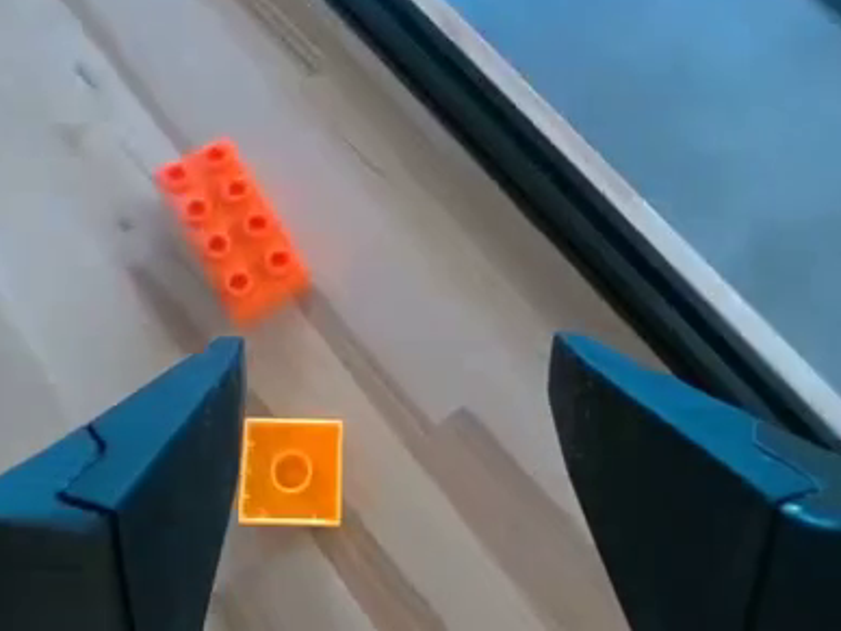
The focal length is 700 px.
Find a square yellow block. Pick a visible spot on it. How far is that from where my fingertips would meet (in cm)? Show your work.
Where the fingertips would meet: at (406, 360), depth ≈ 10.9 cm
Square yellow block: at (293, 447), depth ≈ 22.4 cm
Forward = object depth - fingertip depth = 22.4 - 10.9 = 11.5 cm
Right of the fingertips ≈ -2.5 cm
Down from the fingertips ≈ 4.8 cm
Straight-line distance = √(forward² + right² + down²) = √(11.5² + (-2.5)² + 4.8²) = 12.7 cm
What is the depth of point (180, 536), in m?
0.074
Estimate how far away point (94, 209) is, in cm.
27.6
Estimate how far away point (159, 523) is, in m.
0.068
